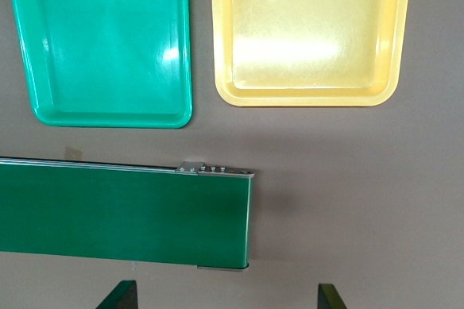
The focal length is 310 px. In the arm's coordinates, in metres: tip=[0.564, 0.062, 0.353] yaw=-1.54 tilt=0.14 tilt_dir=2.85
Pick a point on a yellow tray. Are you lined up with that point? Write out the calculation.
Yellow tray: at (312, 43)
Spot straight below the gripper: (251, 161)
Offset right in the picture ≈ 0.092 m
Offset up in the picture ≈ 0.180 m
Picture right, in the arm's axes = (cos(yaw), sin(yaw)) = (cos(-1.54), sin(-1.54)) = (0.031, -1.000)
Picture up, in the arm's axes = (-sin(yaw), cos(yaw)) = (1.000, 0.031)
Move = offset right × picture right + offset up × picture up = 0.092 × (0.031, -1.000) + 0.180 × (1.000, 0.031) = (0.183, -0.086) m
New position = tip + move = (0.564, 0.062) + (0.183, -0.086) = (0.747, -0.024) m
Distance to move = √(0.183² + (-0.086)²) = 0.202 m
Lined up (within 0.02 m)? 0.202 ≥ 0.02, so no
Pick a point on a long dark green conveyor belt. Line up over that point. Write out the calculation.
Long dark green conveyor belt: at (121, 212)
Spot straight below the gripper: (251, 161)
Offset right in the picture ≈ -0.196 m
Offset up in the picture ≈ -0.065 m
Picture right, in the arm's axes = (cos(yaw), sin(yaw)) = (cos(-1.54), sin(-1.54)) = (0.031, -1.000)
Picture up, in the arm's axes = (-sin(yaw), cos(yaw)) = (1.000, 0.031)
Move = offset right × picture right + offset up × picture up = -0.196 × (0.031, -1.000) + (-0.065) × (1.000, 0.031) = (-0.071, 0.194) m
New position = tip + move = (0.564, 0.062) + (-0.071, 0.194) = (0.493, 0.256) m
Distance to move = √((-0.071)² + 0.194²) = 0.207 m
Lined up before moving (within 0.02 m)? 0.207 ≥ 0.02, so no
